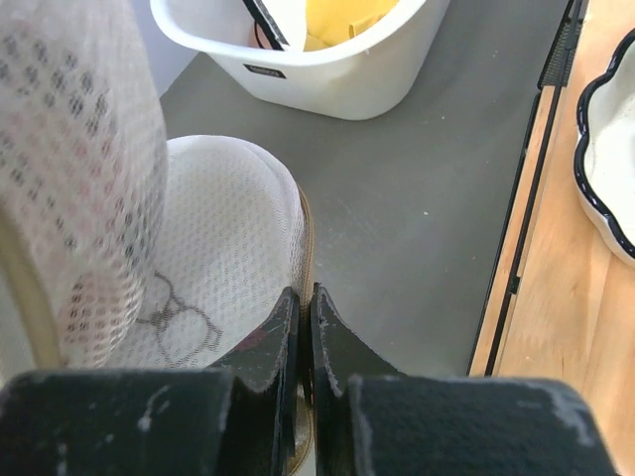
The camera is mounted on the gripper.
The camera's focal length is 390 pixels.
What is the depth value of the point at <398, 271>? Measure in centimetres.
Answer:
38.9 cm
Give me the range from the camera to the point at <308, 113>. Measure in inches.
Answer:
18.3 in
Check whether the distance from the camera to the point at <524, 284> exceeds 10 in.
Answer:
no
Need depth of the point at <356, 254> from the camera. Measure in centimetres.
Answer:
40.7 cm
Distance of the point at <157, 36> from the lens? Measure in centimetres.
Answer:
55.1 cm
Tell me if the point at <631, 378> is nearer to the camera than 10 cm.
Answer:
no
